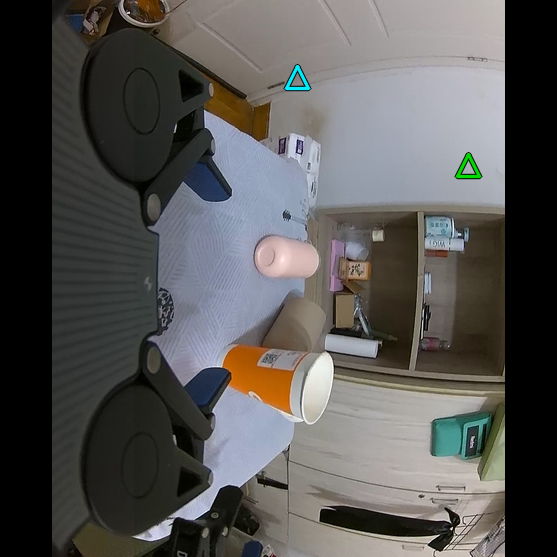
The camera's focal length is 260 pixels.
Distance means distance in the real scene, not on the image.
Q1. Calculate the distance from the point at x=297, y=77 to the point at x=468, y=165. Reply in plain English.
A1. In the real scene, the point at x=297, y=77 and the point at x=468, y=165 are separated by 0.997 meters, point to point.

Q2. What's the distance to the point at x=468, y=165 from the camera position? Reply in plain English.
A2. The depth at the point at x=468, y=165 is 0.830 meters.

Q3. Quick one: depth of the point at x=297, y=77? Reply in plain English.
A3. The point at x=297, y=77 is at a depth of 1.113 meters.

